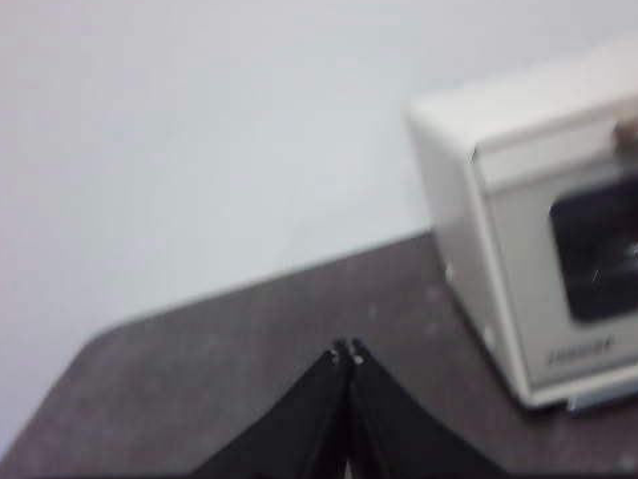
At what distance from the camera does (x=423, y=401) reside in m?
0.457

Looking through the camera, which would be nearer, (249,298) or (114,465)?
(114,465)

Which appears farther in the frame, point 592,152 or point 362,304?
point 362,304

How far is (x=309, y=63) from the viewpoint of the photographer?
27.86 inches

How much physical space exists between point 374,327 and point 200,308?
0.283 metres

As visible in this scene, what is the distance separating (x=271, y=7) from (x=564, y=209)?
18.58 inches

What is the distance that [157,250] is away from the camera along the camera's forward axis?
777 mm

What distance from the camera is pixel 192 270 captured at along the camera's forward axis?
78.8 cm

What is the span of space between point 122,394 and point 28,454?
9.6 centimetres

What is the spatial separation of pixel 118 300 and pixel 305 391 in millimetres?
741

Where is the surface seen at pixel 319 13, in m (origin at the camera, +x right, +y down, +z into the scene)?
(0.001, -0.257, 0.690)

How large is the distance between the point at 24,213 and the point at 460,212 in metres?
0.589

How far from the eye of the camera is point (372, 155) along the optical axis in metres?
0.745

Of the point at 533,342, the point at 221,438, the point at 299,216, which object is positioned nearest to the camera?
the point at 533,342

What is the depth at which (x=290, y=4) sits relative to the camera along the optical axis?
0.687 meters

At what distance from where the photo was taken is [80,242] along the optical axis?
770 millimetres

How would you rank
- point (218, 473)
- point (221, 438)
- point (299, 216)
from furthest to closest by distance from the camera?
point (299, 216)
point (221, 438)
point (218, 473)

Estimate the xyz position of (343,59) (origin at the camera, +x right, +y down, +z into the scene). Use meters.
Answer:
(0.029, -0.211, 0.707)

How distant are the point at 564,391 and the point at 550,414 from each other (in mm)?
33

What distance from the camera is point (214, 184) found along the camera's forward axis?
752 mm

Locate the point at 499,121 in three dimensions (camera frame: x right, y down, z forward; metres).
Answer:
(0.100, -0.065, 0.332)

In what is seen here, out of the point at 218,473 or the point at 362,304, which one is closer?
the point at 218,473

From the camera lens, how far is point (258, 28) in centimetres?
69.5
